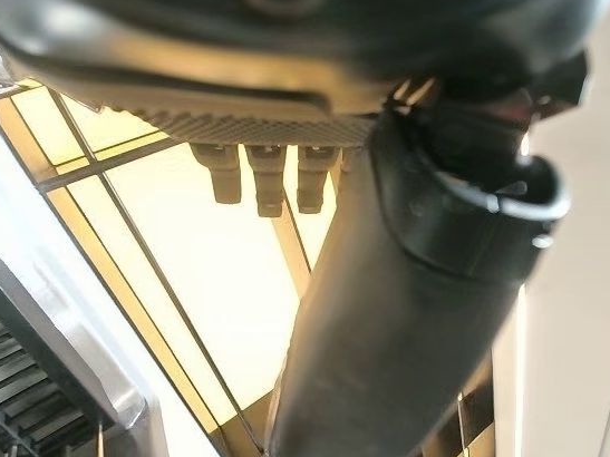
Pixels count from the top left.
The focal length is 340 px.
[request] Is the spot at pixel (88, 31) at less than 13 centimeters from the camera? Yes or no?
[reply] yes
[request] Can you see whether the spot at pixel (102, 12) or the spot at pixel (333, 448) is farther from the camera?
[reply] the spot at pixel (333, 448)
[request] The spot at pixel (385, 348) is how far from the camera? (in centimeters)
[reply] 6.5 centimeters
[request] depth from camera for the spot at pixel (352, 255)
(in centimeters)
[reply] 6.2 centimeters
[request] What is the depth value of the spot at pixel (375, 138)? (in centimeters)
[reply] 5.8 centimeters
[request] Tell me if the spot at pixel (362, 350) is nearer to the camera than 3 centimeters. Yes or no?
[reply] no
